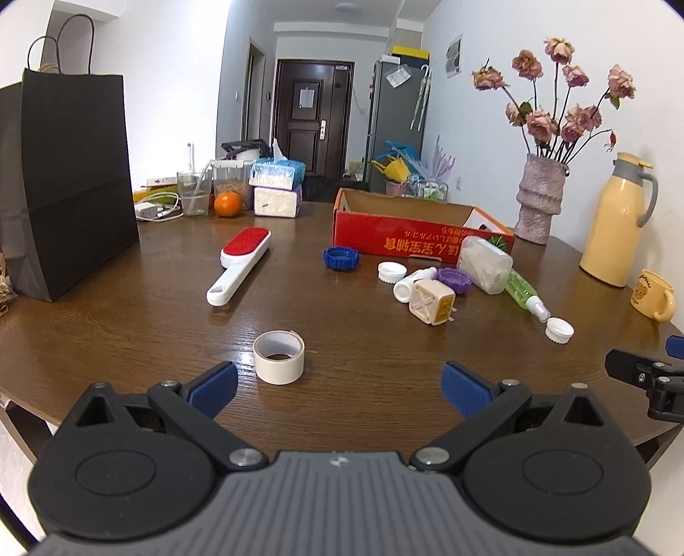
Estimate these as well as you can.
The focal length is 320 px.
The spot at pixel 69,236 is at a depth of 34 centimeters.
Seen from the camera, the spot at pixel 528,371 lies at a depth of 30 centimeters.
For the spot at pixel 336,142 versus the spot at pixel 583,376, the deeper object is the spot at pixel 336,142.
